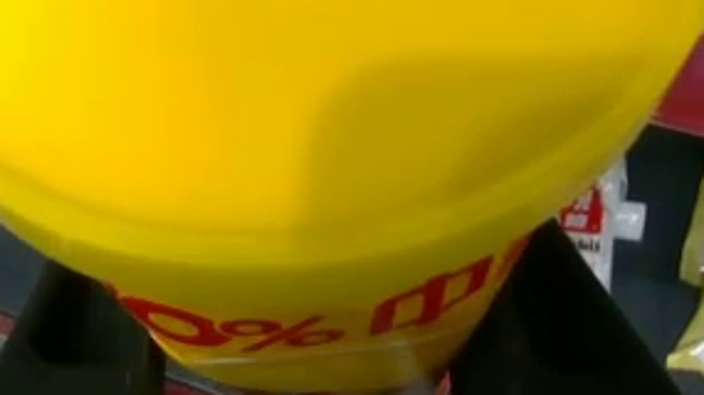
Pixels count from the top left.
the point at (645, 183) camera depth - 0.713 m
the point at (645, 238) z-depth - 0.694 m
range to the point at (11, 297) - 1.060 m
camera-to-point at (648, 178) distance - 0.716 m
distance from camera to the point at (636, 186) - 0.713 m
